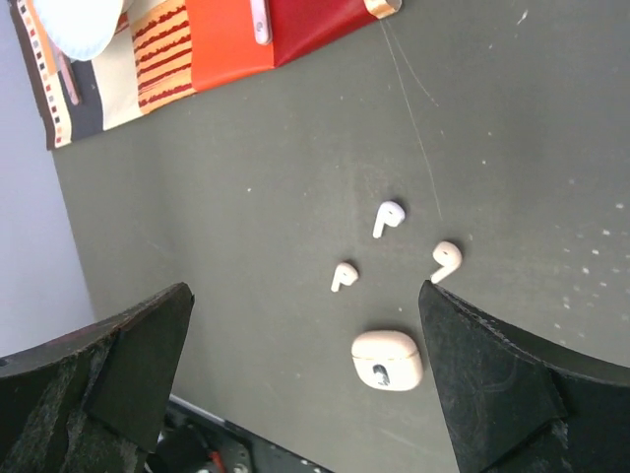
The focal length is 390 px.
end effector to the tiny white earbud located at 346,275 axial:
9.0 cm.
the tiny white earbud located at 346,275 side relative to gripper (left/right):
Right.
